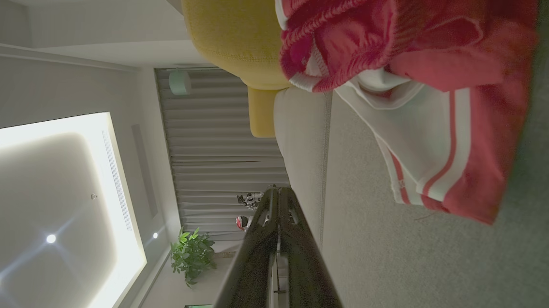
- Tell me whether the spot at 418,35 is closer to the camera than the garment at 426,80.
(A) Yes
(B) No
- (A) Yes
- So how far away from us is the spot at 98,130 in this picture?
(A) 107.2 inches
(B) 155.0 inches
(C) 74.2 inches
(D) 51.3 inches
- (A) 107.2 inches
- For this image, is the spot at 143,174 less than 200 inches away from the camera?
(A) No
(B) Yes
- (B) Yes
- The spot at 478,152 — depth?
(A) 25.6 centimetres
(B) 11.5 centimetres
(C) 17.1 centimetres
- (B) 11.5 centimetres
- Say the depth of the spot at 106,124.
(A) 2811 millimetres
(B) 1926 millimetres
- (A) 2811 millimetres
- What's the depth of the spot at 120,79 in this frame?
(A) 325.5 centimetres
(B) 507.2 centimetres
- (A) 325.5 centimetres
